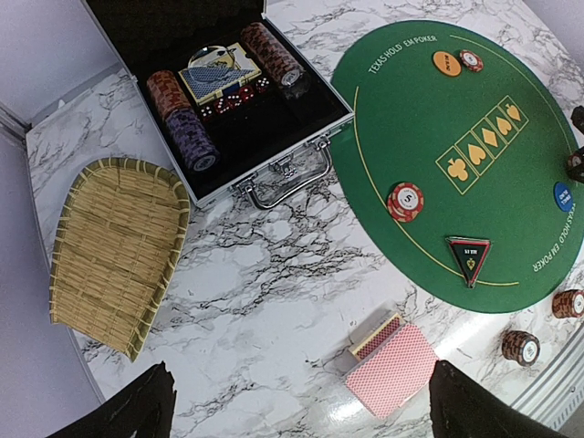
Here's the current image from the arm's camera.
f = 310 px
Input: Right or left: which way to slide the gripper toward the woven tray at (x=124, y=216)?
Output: I'm going with left.
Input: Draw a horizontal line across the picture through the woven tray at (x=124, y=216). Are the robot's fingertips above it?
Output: No.
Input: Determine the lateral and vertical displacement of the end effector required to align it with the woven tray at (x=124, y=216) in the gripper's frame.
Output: It's 205 millimetres to the left and 38 millimetres down in the gripper's frame.
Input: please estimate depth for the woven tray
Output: Estimated at 323 millimetres.
